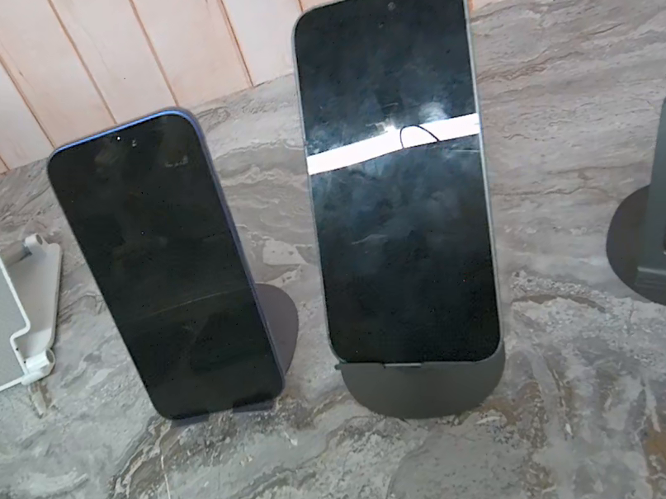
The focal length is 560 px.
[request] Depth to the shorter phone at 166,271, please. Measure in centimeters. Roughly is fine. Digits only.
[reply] 25
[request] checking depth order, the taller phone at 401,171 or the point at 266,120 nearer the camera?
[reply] taller phone at 401,171
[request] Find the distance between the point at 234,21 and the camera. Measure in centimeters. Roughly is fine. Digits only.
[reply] 49
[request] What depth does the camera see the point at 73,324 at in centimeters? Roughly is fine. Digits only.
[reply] 38
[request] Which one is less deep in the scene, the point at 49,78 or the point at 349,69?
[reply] point at 349,69
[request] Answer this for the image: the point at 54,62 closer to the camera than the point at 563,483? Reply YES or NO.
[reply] NO.
